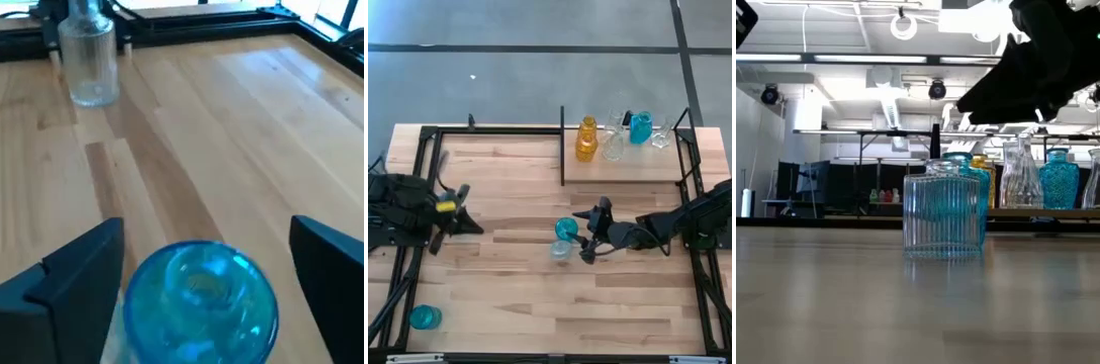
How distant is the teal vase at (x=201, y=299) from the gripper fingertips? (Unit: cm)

5.3

